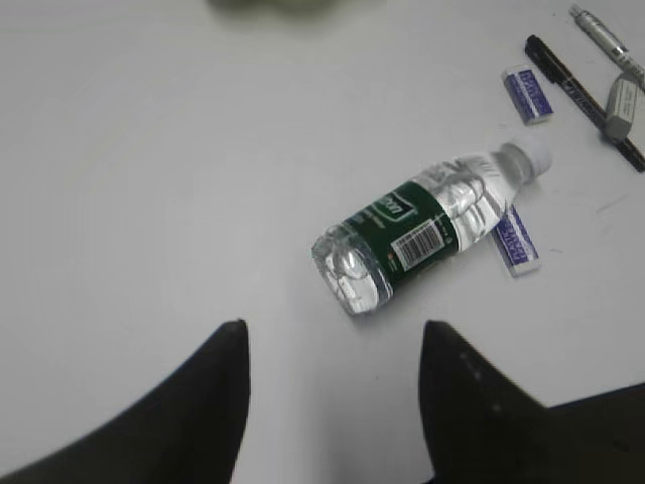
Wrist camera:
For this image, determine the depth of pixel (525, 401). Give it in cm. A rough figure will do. about 8 centimetres
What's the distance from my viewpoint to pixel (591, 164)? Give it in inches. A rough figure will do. about 15 inches
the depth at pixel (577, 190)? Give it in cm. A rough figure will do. about 37 centimetres
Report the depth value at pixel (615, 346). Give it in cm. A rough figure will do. about 33 centimetres
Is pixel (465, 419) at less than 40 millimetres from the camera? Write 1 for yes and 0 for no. 0
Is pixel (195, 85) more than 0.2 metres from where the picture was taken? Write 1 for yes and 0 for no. 1
